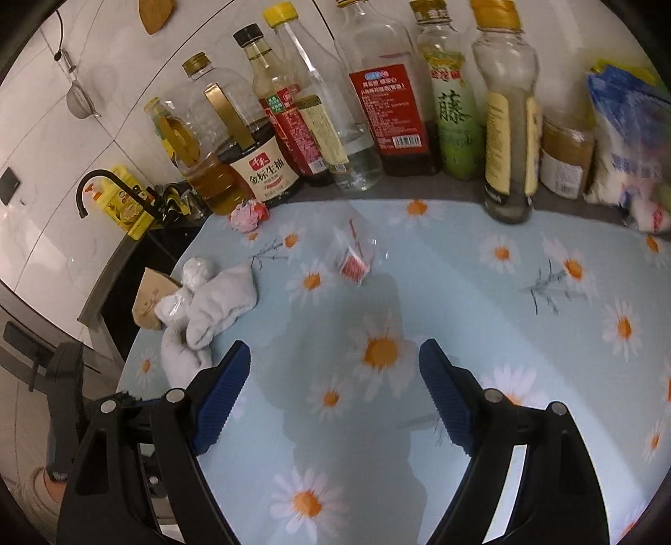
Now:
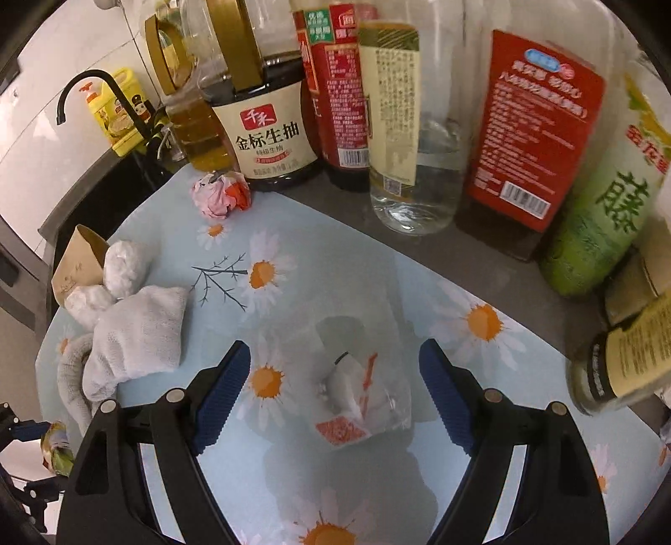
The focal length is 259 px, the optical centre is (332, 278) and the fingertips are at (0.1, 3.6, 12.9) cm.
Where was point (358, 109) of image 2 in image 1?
[310, 139]
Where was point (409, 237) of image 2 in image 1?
[364, 190]
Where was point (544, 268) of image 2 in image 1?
[446, 170]
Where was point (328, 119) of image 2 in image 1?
[297, 150]
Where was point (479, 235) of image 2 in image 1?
[404, 174]
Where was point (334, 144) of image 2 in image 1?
[305, 162]
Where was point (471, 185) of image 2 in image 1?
[380, 149]
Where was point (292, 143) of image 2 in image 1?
[282, 170]
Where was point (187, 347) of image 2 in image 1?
[259, 289]
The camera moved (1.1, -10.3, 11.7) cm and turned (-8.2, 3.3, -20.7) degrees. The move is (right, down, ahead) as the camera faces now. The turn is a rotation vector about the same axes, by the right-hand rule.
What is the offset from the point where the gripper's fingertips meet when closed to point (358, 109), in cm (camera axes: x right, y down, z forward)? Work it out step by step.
In image 1: (310, 139)
Lens distortion: too large to triangulate
Depth by eye ≈ 14.2 cm
Right of the camera ≈ 1.7 cm
Down from the camera ≈ -11.0 cm
Offset = (right, down, depth) - fingertips = (1.7, -11.0, 14.2) - (0.1, 3.6, 12.9) = (1.6, -14.6, 1.3) cm
Between the fingers? no
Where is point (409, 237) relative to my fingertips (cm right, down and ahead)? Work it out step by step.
In image 1: (364, 190)
Lens distortion: small
Without the rotation = (364, 190) rotated by (8.2, -3.3, 20.7) degrees = (388, 164)
Disparity in y = 164 - 237 = -73 px
Pixels from centre = 164 - 278 = -114 px
Depth = (focal length × move down - pixels from centre × move ahead) / disparity = (259 × (-10.3) - (-114) × 11.7) / (-73) = (-2667.7 - (-1333.8)) / (-73) = -1333.9 / (-73) = 18.3 cm
Right of the camera ≈ 5.7 cm
Down from the camera ≈ -3.1 cm
Offset = (right, down, depth) - fingertips = (5.7, -3.1, 18.3) - (0.1, 3.6, 12.9) = (5.6, -6.7, 5.4) cm
Between the fingers? no
